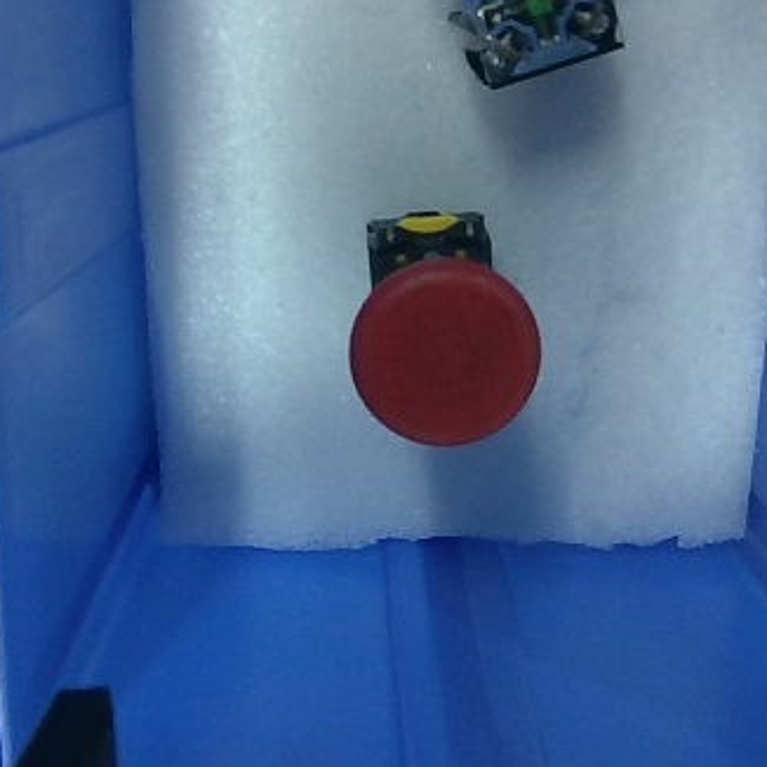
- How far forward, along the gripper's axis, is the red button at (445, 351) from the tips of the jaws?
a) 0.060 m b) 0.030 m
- a
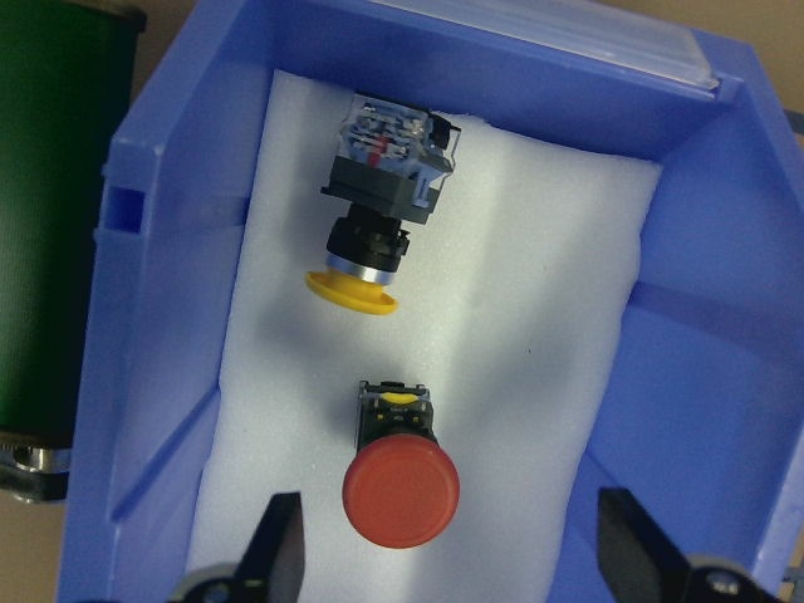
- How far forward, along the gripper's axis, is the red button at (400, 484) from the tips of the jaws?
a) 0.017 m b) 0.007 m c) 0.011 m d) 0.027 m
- d
